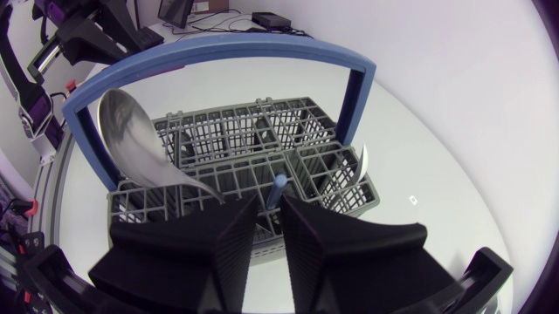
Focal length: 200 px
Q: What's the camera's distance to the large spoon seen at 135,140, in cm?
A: 8.3 cm
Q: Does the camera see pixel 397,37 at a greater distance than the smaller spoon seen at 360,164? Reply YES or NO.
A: YES
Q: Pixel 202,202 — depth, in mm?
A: 129 mm
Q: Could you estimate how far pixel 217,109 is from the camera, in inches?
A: 8.0 in
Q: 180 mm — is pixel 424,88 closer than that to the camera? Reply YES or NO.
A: NO
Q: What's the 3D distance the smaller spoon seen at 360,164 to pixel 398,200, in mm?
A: 212 mm
